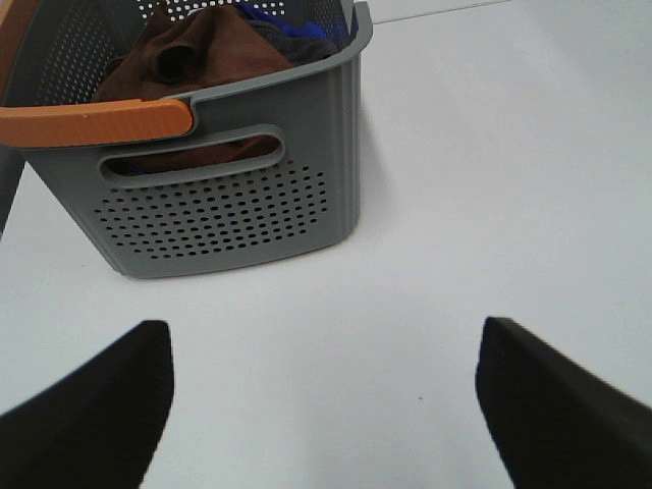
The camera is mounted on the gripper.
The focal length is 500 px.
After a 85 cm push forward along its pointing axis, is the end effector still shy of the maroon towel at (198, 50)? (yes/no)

No

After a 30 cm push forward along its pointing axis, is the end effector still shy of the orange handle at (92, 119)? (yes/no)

No

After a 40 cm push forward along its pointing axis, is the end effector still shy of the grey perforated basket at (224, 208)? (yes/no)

No

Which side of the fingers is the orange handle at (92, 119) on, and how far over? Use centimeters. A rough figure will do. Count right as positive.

-13

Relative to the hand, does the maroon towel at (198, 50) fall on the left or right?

left

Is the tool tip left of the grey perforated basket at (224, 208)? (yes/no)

No

